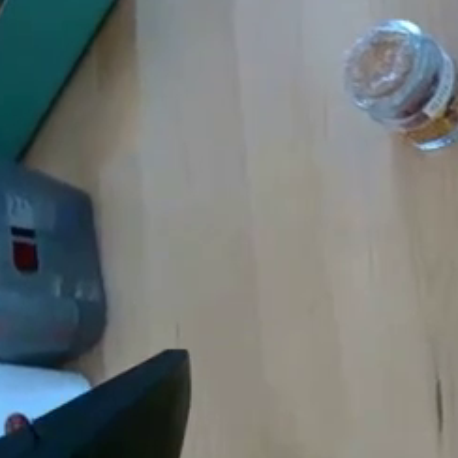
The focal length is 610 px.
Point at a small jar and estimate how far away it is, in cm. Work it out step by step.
Pixel: (406, 87)
Edge pixels: (381, 123), (440, 49)
Size in the image = √((440 − 381)² + (123 − 49)²) = 95 px
True size ≈ 3.7 cm
Depth = focal length × true size / size in the image = 610 × 3.7 / 95 = 23.8 cm
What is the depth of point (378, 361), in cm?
29.0
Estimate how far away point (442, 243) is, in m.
0.28
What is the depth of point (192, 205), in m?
0.38
